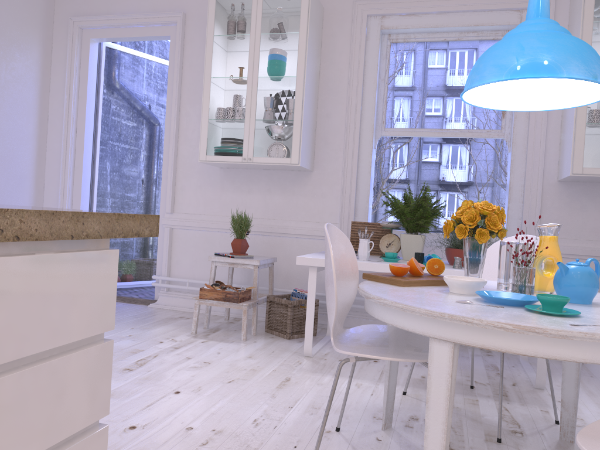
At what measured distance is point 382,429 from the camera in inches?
84.5

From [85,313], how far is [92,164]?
4.49 m

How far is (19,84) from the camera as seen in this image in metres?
4.53

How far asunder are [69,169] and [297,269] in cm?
236

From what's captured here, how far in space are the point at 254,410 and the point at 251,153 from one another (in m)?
2.12

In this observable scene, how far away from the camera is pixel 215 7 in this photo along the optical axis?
399 cm

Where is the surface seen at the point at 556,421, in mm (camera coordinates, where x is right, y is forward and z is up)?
(1158, 2341, -886)

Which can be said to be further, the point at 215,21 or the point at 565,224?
the point at 215,21

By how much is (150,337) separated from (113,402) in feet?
3.93

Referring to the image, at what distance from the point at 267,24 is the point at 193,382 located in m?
2.63

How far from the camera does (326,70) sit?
4155 mm

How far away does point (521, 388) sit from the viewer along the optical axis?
2852 mm

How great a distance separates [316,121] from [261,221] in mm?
926

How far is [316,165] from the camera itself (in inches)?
164

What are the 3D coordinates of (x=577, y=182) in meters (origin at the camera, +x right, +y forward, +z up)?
(1.95, 3.66, 0.30)

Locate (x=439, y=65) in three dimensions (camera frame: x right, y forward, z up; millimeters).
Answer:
(1092, 4061, 1248)

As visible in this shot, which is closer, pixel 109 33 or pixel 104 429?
pixel 104 429

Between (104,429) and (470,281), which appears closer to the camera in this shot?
(104,429)

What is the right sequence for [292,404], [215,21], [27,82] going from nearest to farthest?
[292,404] → [215,21] → [27,82]

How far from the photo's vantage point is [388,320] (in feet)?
5.14

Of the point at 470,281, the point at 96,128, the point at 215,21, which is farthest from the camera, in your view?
the point at 96,128

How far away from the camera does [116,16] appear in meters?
4.64

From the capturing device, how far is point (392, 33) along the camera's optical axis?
414cm
